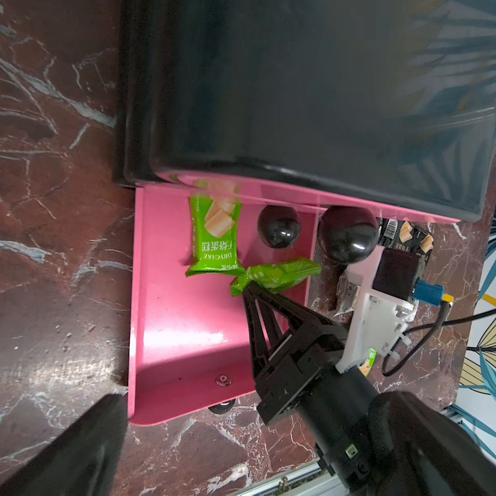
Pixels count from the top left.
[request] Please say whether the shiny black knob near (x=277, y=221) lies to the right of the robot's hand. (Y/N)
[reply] Y
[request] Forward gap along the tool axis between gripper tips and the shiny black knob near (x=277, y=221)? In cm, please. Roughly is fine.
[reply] Something like 11 centimeters.
